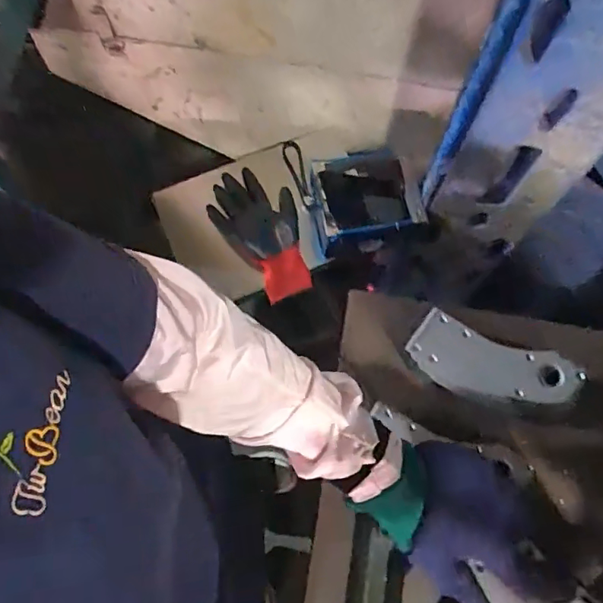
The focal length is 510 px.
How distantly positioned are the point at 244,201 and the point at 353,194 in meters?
0.171

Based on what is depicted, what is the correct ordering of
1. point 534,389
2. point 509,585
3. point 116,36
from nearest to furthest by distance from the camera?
point 509,585, point 534,389, point 116,36

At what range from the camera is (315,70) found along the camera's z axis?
77.2cm

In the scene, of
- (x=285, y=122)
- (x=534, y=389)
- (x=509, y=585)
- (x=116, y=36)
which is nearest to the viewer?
(x=509, y=585)

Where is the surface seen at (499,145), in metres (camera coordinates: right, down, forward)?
(0.225, -0.177, 0.586)

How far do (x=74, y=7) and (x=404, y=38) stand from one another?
0.464 m

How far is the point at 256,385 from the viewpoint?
363 millimetres

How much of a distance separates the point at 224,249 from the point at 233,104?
25.5 centimetres

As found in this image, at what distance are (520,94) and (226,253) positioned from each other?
1.508 feet

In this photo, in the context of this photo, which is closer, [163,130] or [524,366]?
[524,366]

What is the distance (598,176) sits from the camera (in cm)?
76.5

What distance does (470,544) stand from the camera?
414 millimetres

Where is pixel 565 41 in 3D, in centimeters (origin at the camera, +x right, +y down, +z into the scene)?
(23.1, -22.7, 45.2)

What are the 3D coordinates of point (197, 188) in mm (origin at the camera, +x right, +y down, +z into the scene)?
(-166, -180, 819)

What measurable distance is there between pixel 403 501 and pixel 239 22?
2.119 ft

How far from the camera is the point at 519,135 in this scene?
1.853 ft

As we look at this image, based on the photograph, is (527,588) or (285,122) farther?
(285,122)

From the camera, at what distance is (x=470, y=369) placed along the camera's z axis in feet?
1.865

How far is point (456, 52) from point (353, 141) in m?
0.238

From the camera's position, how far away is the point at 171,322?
0.316 m

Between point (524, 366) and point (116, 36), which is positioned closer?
point (524, 366)

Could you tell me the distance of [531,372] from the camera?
558mm

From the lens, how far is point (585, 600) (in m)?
0.418
